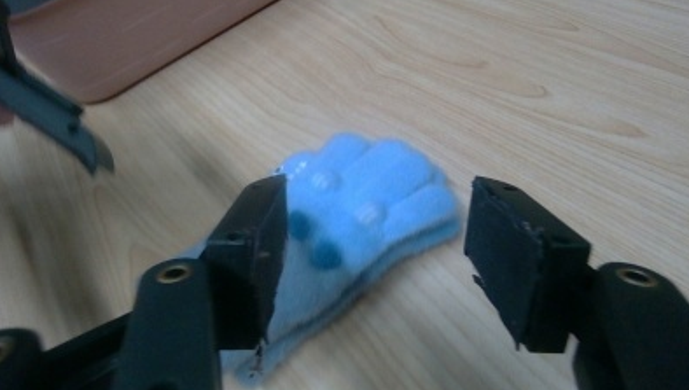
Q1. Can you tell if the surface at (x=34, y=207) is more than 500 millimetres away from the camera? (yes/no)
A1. no

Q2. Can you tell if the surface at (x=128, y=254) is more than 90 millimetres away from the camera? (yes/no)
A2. yes

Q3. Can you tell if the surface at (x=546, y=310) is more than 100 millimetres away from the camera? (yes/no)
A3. no

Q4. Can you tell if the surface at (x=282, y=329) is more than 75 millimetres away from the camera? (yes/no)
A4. yes

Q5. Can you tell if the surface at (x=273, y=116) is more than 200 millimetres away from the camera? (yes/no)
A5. yes

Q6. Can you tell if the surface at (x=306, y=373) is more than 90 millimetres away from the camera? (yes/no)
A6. yes

